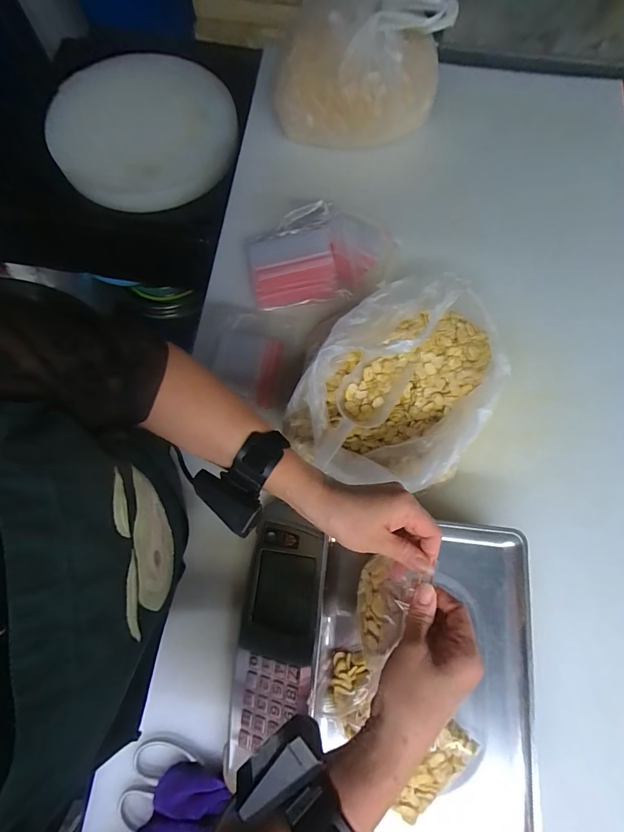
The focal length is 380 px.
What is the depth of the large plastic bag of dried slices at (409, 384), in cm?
52.2
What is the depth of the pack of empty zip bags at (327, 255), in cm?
67.5
